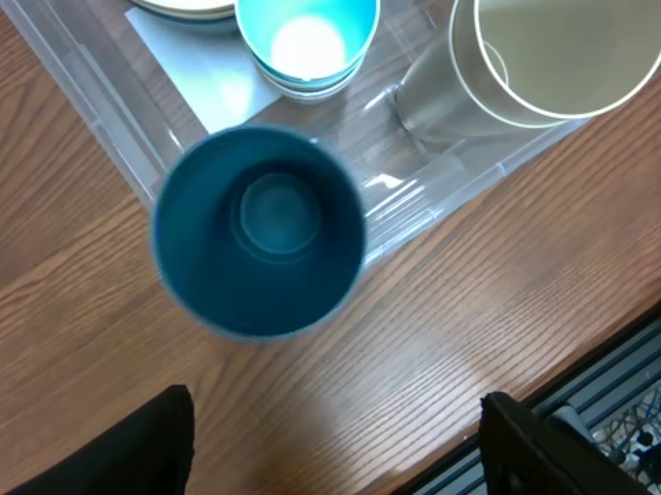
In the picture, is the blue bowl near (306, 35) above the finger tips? Yes.
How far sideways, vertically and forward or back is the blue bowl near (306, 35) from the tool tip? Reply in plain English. Roughly 22 mm left, 70 mm up and 241 mm forward.
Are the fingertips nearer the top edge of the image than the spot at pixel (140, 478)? Yes.
